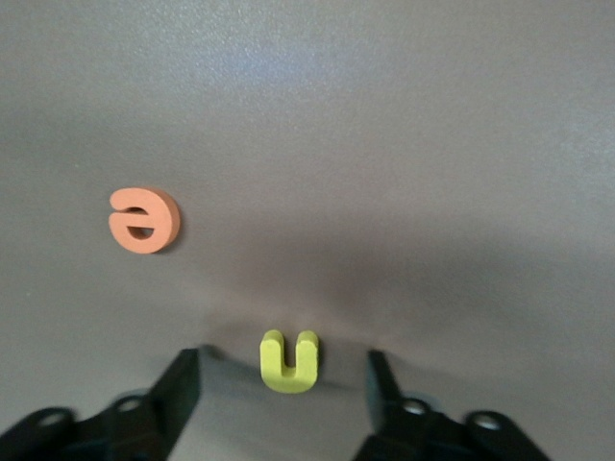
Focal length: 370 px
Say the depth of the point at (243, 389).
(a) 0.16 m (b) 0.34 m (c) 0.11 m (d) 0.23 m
a
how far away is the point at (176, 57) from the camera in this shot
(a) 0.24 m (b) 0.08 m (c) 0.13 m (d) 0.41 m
c
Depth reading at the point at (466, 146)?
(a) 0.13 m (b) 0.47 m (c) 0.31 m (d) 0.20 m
a
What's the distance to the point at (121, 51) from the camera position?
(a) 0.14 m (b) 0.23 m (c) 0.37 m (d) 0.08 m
a
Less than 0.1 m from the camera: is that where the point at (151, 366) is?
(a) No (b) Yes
a
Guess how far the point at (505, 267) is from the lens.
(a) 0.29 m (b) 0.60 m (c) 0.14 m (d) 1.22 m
c
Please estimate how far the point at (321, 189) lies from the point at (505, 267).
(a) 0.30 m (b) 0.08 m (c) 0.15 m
b
